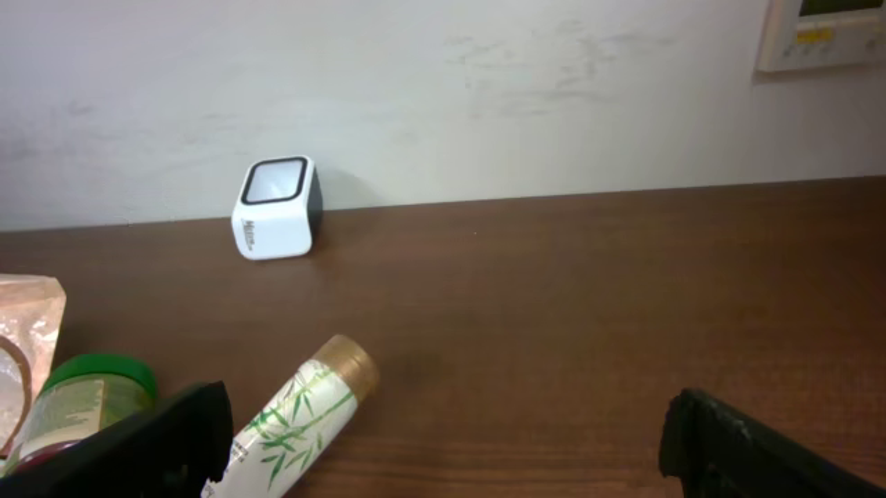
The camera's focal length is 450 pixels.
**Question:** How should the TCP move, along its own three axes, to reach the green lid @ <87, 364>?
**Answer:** It's 232mm to the left, 120mm down and 161mm forward.

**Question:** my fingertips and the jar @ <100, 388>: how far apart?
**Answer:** I'd put it at 282mm.

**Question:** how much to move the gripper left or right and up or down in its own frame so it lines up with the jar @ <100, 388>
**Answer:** To center the jar @ <100, 388> on the tool axis, the gripper moves 211mm to the left and 123mm down.

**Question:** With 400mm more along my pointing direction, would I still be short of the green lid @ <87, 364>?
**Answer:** nope

